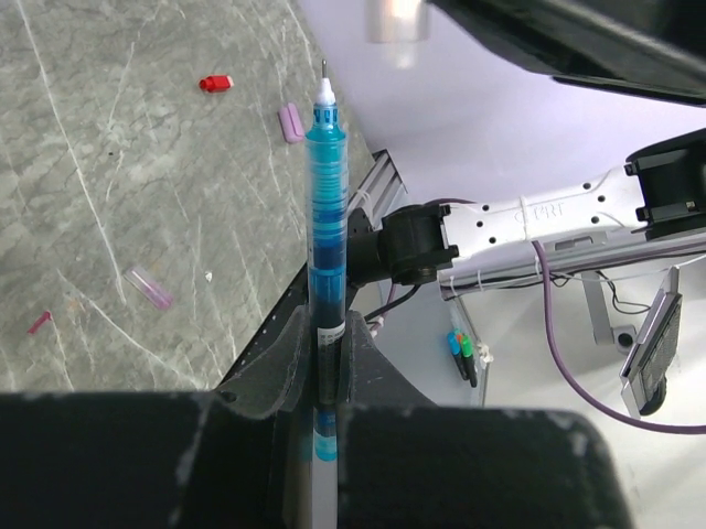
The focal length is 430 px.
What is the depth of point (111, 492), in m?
0.03
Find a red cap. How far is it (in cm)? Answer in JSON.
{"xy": [214, 83], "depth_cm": 42.1}
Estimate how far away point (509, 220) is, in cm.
45.3
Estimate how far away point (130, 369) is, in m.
0.30
